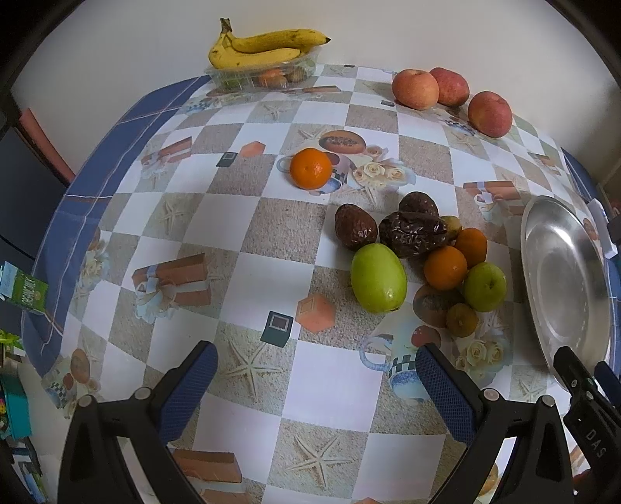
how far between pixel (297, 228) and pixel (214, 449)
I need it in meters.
0.204
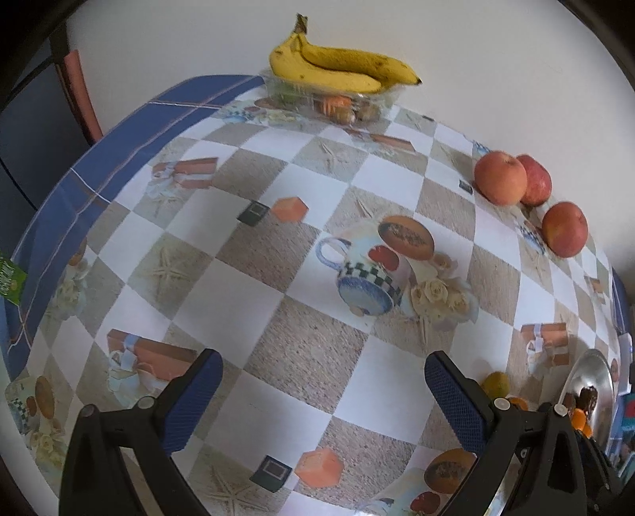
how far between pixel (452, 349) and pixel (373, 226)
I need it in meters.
0.121
